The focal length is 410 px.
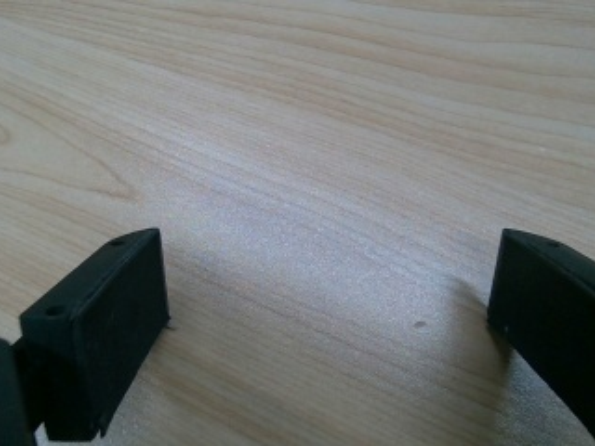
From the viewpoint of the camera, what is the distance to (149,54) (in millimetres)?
146

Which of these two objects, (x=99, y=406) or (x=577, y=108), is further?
(x=577, y=108)

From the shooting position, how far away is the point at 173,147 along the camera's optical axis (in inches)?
4.95

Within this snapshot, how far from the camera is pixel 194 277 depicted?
0.10m

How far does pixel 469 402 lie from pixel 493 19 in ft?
0.47

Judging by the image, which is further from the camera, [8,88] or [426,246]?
[8,88]

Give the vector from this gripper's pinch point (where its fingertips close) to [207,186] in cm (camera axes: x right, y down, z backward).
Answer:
(-3.4, -1.7, -0.6)

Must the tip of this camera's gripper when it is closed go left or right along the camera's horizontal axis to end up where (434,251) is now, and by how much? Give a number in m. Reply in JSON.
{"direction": "right", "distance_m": 0.029}

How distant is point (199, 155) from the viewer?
0.407 ft

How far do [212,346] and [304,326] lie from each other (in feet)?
0.07

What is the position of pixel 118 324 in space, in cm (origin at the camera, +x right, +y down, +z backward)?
(-3.0, 1.7, -6.7)

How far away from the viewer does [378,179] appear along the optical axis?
121 millimetres

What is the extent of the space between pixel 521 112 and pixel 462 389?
0.09 metres

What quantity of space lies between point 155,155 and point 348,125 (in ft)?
0.20

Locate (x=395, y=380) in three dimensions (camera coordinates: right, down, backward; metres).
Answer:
(0.023, 0.037, -0.094)

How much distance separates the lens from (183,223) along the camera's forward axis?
0.370 feet

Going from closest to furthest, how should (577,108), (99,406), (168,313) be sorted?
(99,406) → (168,313) → (577,108)

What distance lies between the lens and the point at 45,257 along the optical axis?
0.11 metres

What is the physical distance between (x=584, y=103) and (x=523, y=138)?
0.03 metres

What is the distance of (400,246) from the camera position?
110 millimetres

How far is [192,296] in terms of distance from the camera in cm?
10.3

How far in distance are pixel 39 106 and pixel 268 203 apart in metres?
0.09

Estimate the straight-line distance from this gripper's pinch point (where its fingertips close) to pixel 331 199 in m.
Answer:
0.01

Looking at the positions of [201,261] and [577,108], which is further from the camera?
[577,108]

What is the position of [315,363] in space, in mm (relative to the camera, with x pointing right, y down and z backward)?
(4, 33, -96)

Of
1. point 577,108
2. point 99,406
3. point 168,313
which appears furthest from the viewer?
point 577,108

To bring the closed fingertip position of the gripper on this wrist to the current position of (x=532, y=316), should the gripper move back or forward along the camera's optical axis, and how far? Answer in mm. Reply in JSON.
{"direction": "back", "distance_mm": 37}
